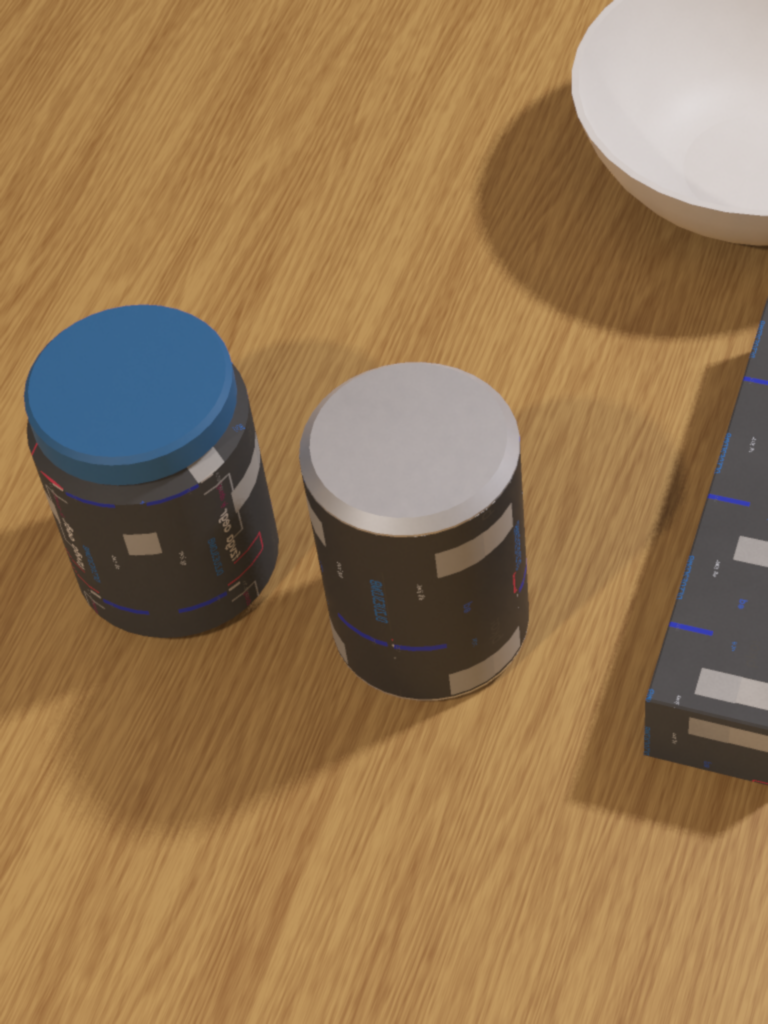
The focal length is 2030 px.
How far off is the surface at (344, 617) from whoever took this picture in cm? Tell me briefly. 71.7 centimeters, roughly.
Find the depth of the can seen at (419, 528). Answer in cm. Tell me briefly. Close to 65.5 centimeters.
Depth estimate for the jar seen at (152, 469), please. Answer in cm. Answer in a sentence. The jar seen at (152, 469) sits about 68.7 centimeters away.
